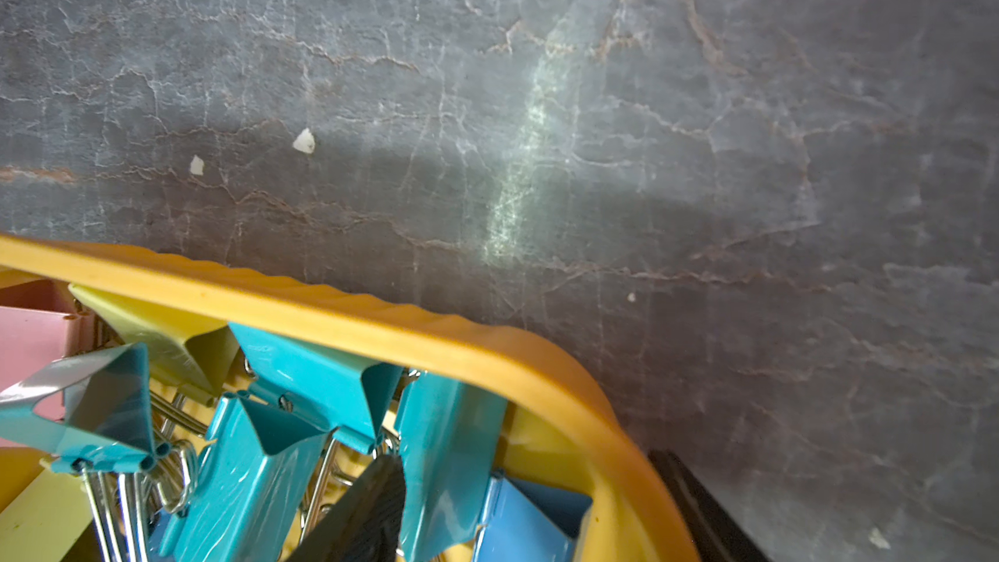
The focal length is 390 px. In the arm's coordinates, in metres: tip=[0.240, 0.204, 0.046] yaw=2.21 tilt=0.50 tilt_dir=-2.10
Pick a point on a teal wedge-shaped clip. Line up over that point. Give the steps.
Teal wedge-shaped clip: pixel (225, 539)
Spot straight below the gripper: (537, 434)
Error right in the image ≈ -0.086 m
Error up in the image ≈ -0.025 m
Image right, in the arm's axes = (cos(yaw), sin(yaw)) = (cos(2.21), sin(2.21)) = (-0.597, 0.803)
Image up, in the arm's axes = (-sin(yaw), cos(yaw)) = (-0.803, -0.597)
Move = error right · image right + error up · image up = -0.086 · (-0.597, 0.803) + (-0.025) · (-0.803, -0.597) = (0.071, -0.054) m
Goal = tip + move = (0.240, 0.204) + (0.071, -0.054) = (0.311, 0.150) m
Length of the move = √(0.071² + (-0.054)²) = 0.089 m
Lined up to begin with (within 0.02 m)? 0.089 ≥ 0.02, so no
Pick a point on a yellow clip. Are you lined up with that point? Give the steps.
Yellow clip: pixel (194, 347)
Spot straight below the gripper: (537, 434)
Error right in the image ≈ -0.112 m
Error up in the image ≈ 0.022 m
Image right, in the arm's axes = (cos(yaw), sin(yaw)) = (cos(2.21), sin(2.21)) = (-0.597, 0.803)
Image up, in the arm's axes = (-sin(yaw), cos(yaw)) = (-0.803, -0.597)
Move = error right · image right + error up · image up = -0.112 · (-0.597, 0.803) + 0.022 · (-0.803, -0.597) = (0.049, -0.103) m
Goal = tip + move = (0.240, 0.204) + (0.049, -0.103) = (0.289, 0.101) m
Length of the move = √(0.049² + (-0.103)²) = 0.114 m
Lined up (within 0.02 m)? 0.114 ≥ 0.02, so no
